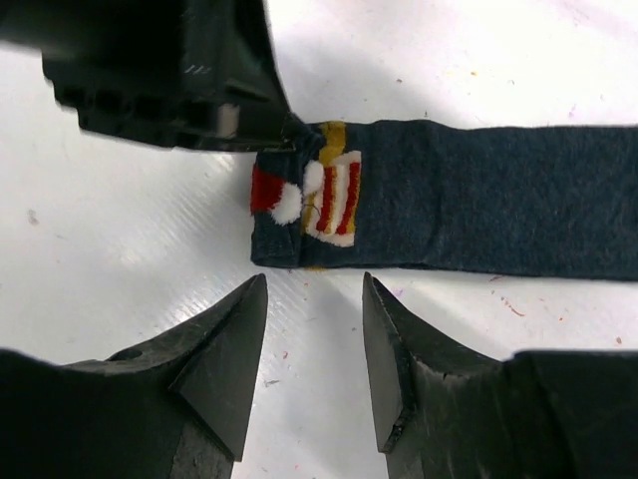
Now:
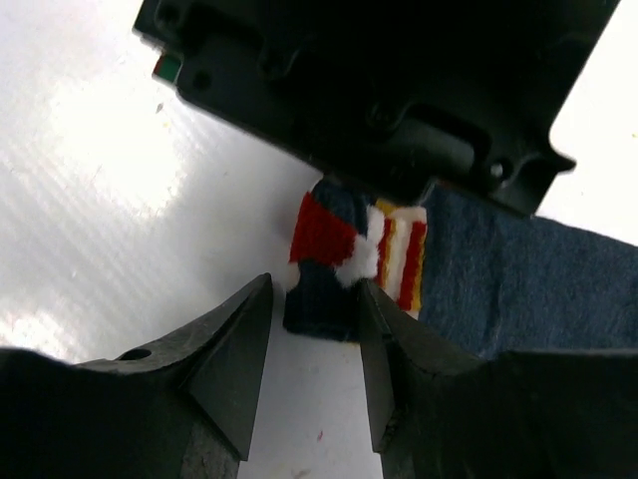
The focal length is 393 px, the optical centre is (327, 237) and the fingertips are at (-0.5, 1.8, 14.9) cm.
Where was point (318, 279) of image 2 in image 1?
[262, 221]
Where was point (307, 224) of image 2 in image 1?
[254, 186]
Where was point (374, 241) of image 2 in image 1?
[313, 187]
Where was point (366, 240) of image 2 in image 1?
[302, 187]
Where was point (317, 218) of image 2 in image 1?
[257, 178]
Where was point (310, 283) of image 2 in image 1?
[258, 226]
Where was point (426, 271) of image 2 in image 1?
[360, 200]
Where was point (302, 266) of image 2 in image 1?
[255, 217]
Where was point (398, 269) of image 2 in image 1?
[342, 204]
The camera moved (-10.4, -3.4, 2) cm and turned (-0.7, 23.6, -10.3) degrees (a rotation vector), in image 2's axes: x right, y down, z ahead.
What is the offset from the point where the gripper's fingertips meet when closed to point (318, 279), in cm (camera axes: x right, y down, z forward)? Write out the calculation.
Match in image 1: (262, 221)
Lens distortion: small
With the camera's turn undone = (262, 221) rotated by (0.7, -23.6, 10.3) degrees = (78, 183)
Shift in x = 78 - 318 = -240 px
Pixels from centre = 78 - 327 = -249 px
Depth = (focal length · move right - pixels from centre · move ahead) / shift = (393 · (-10.4) - (-249) · 2) / (-240) = (-4087.2 - (-498)) / (-240) = -3589.2 / (-240) = 15.0 cm
Right of the camera = (x - centre x) · depth / focal length = (318 - 327) · 15.0 / 393 = -0.3 cm
Down from the camera = (y - centre y) · depth / focal length = (279 - 237) · 15.0 / 393 = 1.6 cm
From the fingertips = (right, down, depth) - fingertips = (-0.3, 1.6, 15.0) - (-0.5, 1.8, 14.9) = (0.2, -0.2, 0.1) cm
Would the fingertips close on that exact spot? yes
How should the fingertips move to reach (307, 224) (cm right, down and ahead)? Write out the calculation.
Match in image 1: (254, 186)
Lens distortion: small
With the camera's turn undone = (254, 186) rotated by (0.7, -23.6, 10.3) degrees = (75, 140)
Shift in x = 75 - 307 = -232 px
Pixels from centre = 75 - 327 = -252 px
Depth = (focal length · move right - pixels from centre · move ahead) / shift = (393 · (-10.4) - (-252) · 2) / (-232) = (-4087.2 - (-504)) / (-232) = -3583.2 / (-232) = 15.4 cm
Right of the camera = (x - centre x) · depth / focal length = (307 - 327) · 15.4 / 393 = -0.8 cm
Down from the camera = (y - centre y) · depth / focal length = (224 - 237) · 15.4 / 393 = -0.5 cm
From the fingertips = (right, down, depth) - fingertips = (-0.8, -0.5, 15.4) - (-0.5, 1.8, 14.9) = (-0.3, -2.3, 0.5) cm
Would the fingertips close on that exact spot? no
